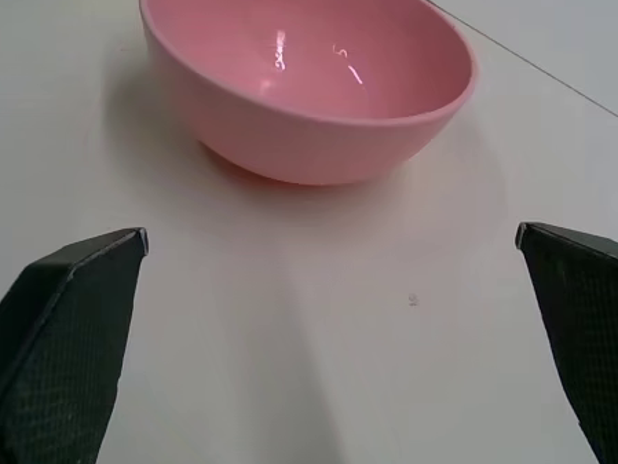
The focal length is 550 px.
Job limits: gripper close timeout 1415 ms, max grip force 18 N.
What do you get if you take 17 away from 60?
60 minus 17 is 43.
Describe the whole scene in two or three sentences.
A glossy pink bowl rests on a plain white surface near the top of the view. Two black gripper fingers with a textured finish come in from the left and right sides. The surface between them is mostly clear apart from a small faint mark and soft shadows.
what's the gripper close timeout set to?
The gripper close timeout is 1415 ms.
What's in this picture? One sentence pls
A pink bowl sits on a white surface, with two dark textured gripper fingers showing at the left and right edges.
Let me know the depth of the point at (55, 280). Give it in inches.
2.8 in.
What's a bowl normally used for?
It's normally used to hold food or liquids.
